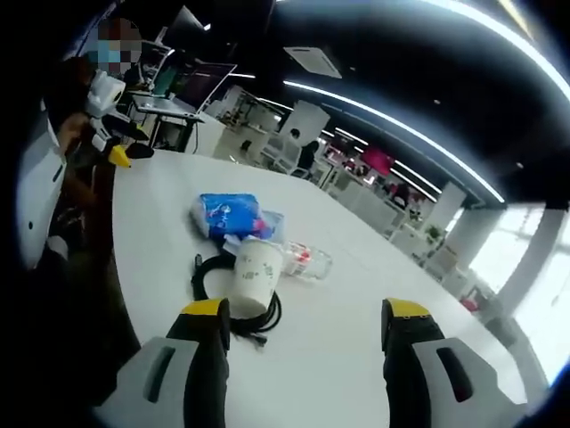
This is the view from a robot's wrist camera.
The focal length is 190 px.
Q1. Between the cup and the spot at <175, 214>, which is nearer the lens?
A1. the cup

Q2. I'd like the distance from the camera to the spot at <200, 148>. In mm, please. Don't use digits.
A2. one thousand eight hundred fifty-three millimetres

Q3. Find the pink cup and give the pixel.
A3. no pink cup in this image

